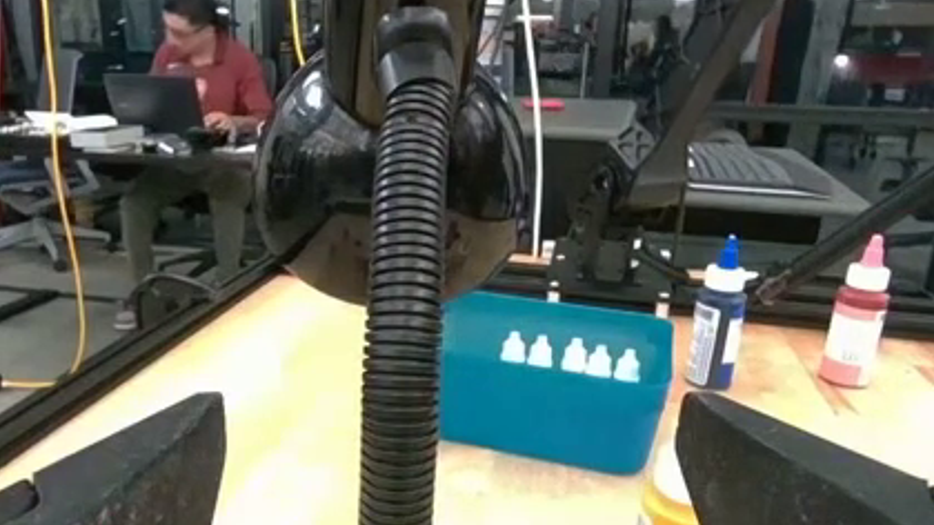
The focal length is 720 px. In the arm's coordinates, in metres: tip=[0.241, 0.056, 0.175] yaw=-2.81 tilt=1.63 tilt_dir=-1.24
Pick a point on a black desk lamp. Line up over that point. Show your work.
Black desk lamp: pixel (390, 179)
Where the gripper would land: below the image
Error right in the image: about -0.013 m
Error up in the image: about 0.098 m
Image right, in the arm's axes = (cos(yaw), sin(yaw)) = (cos(-2.81), sin(-2.81)) = (-0.946, -0.326)
Image up, in the arm's axes = (-sin(yaw), cos(yaw)) = (0.326, -0.946)
Move = error right * image right + error up * image up = -0.013 * (-0.946, -0.326) + 0.098 * (0.326, -0.946) = (0.044, -0.088) m
Goal = tip + move = (0.241, 0.056) + (0.044, -0.088) = (0.285, -0.032) m
Distance to move = sqrt(0.044^2 + (-0.088)^2) = 0.098 m
Lined up before the move (within 0.02 m)? 0.098 >= 0.02, so no
